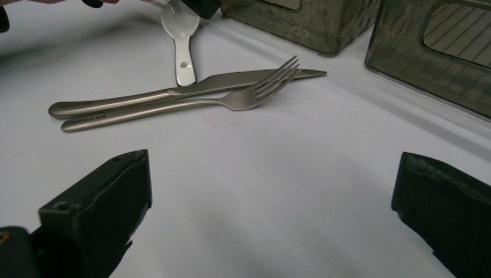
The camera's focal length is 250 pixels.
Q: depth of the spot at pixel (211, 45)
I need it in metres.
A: 0.250 m
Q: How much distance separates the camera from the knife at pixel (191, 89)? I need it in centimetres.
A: 20.4 cm
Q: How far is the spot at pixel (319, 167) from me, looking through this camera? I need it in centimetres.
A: 15.1 cm
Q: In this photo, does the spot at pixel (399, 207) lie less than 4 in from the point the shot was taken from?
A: yes
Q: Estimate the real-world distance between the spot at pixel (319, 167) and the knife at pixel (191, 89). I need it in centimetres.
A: 11.7 cm
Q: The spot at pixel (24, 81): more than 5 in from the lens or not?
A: yes
